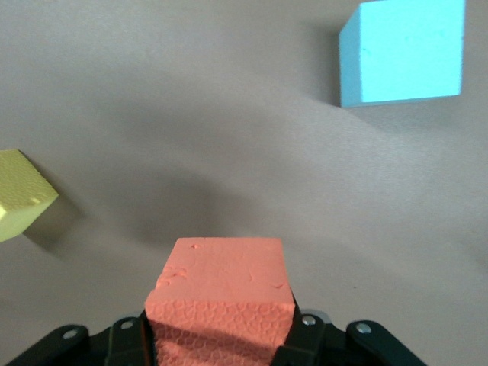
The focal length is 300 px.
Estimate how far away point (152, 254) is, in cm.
28.6
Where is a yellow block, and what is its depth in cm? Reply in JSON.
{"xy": [26, 194], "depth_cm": 25.3}
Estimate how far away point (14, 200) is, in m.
0.240
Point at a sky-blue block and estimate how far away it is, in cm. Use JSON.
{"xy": [400, 46], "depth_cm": 17.9}
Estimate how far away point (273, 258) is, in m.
0.149
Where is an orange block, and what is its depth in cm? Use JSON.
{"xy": [221, 305], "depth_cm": 11.5}
